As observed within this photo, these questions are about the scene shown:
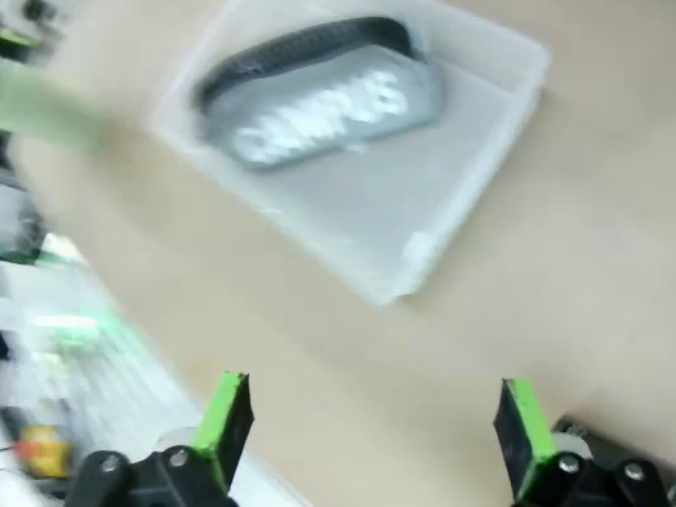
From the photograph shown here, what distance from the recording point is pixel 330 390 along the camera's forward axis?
393 mm

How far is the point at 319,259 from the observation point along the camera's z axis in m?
0.413

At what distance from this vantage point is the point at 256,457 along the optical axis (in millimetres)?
416

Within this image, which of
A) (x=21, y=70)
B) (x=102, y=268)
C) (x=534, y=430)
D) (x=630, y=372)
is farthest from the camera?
(x=102, y=268)

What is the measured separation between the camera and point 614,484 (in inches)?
3.80

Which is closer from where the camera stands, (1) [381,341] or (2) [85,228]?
(1) [381,341]

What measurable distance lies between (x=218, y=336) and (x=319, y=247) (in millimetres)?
182

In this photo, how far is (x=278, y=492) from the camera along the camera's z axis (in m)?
0.555

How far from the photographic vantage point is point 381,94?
355 mm

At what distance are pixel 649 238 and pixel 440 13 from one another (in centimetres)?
23.4

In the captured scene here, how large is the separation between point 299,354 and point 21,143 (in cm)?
66.3

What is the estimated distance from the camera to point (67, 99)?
0.491 metres

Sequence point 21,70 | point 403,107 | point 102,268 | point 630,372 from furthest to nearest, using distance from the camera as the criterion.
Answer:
point 102,268 > point 21,70 > point 403,107 > point 630,372

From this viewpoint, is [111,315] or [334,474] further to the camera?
[111,315]

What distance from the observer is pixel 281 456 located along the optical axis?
1.326ft

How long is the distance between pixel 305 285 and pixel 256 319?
2.40 inches

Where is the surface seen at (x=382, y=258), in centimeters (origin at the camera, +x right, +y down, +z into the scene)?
(3.7, 0.4, 38.4)

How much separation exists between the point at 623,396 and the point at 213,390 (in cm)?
37.4

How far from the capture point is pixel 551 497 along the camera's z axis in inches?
4.02

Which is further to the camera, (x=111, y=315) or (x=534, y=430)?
(x=111, y=315)

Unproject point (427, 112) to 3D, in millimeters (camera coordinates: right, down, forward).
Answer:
(73, -114, 362)

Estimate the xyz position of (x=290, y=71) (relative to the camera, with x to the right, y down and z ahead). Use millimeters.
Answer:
(-37, -143, 346)

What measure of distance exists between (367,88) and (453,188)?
0.351ft
